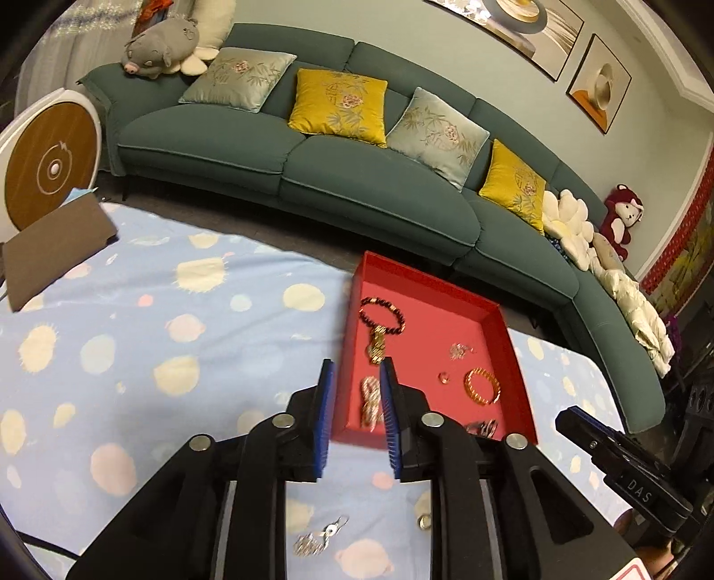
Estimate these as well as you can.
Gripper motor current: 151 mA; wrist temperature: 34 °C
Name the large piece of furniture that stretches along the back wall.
A green sofa

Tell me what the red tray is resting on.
The red tray is resting on a light blue cloth with pale spots.

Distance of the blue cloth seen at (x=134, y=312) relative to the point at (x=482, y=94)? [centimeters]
176.0 centimetres

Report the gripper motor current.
The gripper motor current is 151 mA.

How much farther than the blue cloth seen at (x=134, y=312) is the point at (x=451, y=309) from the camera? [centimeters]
20.0 centimetres

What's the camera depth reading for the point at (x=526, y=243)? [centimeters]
98.6 centimetres

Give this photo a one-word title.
Jewelry

